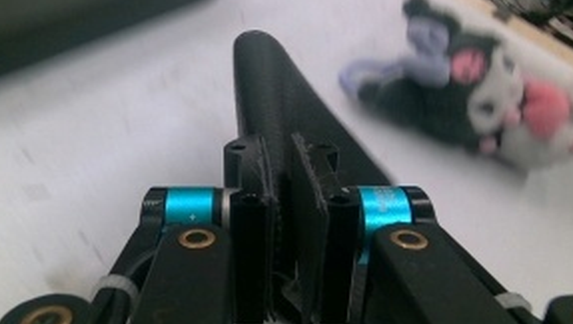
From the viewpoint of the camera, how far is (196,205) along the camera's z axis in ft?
0.285

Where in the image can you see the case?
[284, 117]

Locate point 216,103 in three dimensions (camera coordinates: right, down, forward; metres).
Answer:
(-0.039, -0.033, 0.239)

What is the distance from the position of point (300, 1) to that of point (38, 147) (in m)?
0.259

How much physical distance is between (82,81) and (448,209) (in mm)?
210

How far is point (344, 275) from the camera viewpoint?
8.6cm

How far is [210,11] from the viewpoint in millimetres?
304

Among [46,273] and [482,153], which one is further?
[482,153]

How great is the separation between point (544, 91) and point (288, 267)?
0.241 m

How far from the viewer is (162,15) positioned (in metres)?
0.265

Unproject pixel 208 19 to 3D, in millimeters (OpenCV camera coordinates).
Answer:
(-54, -99, 296)

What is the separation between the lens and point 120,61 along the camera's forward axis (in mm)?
230

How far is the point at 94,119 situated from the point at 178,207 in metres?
0.133

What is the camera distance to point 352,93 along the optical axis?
29.6 centimetres

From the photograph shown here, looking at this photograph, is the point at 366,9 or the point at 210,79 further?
the point at 366,9

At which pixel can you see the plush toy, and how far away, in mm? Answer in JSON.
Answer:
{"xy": [474, 99], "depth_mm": 268}

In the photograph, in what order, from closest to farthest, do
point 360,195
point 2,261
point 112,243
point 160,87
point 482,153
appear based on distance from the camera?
point 360,195, point 2,261, point 112,243, point 160,87, point 482,153

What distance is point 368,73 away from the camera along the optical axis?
0.321 m

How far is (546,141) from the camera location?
27.5cm
